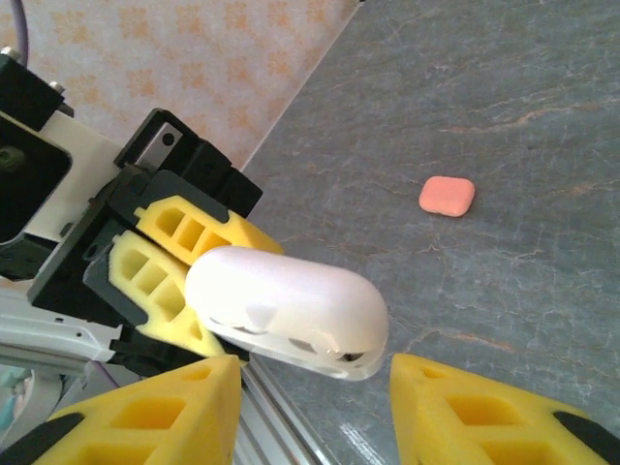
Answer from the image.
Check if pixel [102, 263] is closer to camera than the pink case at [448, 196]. Yes.
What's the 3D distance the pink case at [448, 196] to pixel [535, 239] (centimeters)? Somewhere around 9.9 cm.
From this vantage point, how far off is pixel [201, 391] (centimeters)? Pixel [201, 391] sits about 7.1 cm away.
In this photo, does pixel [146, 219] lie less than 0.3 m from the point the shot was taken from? Yes.
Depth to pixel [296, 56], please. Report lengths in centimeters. Pixel [296, 56] sits about 82.7 cm away.
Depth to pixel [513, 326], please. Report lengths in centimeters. Looks like 34.2 cm.
